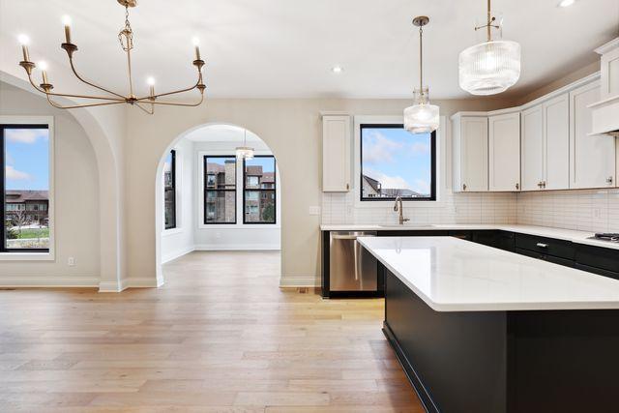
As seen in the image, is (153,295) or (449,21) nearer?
(449,21)

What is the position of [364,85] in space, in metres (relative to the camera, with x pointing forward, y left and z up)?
(4.07, -0.66, 1.47)

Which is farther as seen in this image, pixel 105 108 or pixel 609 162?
pixel 105 108

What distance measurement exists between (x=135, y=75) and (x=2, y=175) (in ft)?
9.06

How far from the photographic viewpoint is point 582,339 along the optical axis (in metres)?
1.20

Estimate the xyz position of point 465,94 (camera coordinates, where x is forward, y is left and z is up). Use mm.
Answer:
(4352, -2028, 1457)

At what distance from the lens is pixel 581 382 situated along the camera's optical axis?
1.21m

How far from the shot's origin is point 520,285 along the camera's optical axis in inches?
51.3

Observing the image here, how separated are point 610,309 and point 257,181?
735 centimetres

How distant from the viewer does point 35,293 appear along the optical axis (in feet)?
13.8

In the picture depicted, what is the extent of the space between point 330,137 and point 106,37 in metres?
2.56

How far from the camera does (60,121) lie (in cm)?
447

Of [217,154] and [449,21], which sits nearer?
[449,21]

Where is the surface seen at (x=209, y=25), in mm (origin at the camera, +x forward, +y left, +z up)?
(2686, 802, 1449)

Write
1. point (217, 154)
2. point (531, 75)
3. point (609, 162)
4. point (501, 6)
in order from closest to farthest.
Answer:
point (501, 6) < point (609, 162) < point (531, 75) < point (217, 154)

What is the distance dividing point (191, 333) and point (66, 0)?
9.04ft

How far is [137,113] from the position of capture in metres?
4.54

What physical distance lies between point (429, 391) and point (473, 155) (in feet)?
10.8

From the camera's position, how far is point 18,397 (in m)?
2.04

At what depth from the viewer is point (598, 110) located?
274cm

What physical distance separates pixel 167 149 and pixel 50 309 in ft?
7.55

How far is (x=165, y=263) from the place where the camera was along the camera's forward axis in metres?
6.31

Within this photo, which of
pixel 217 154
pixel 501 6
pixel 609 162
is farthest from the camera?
pixel 217 154
